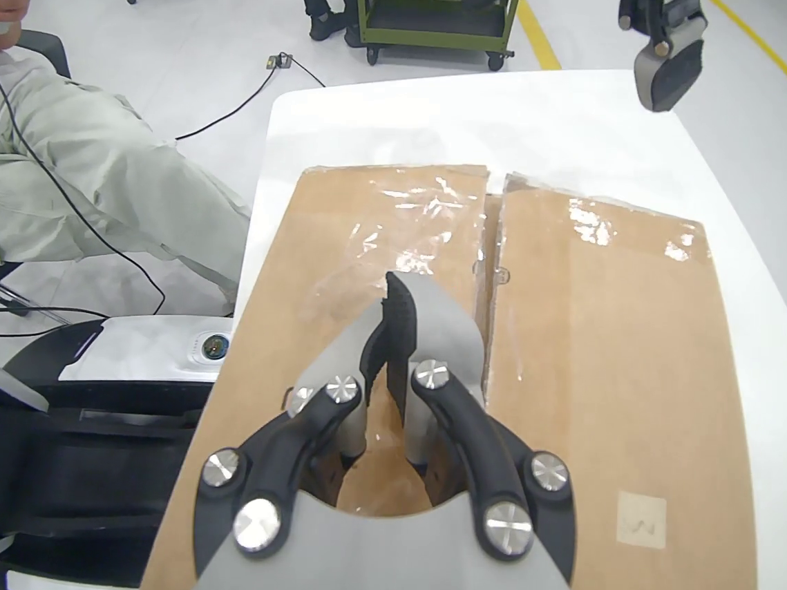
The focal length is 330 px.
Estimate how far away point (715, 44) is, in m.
1.52
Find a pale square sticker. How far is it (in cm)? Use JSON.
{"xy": [642, 519], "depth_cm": 12.1}
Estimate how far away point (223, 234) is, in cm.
61.7
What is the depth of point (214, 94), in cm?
144.3
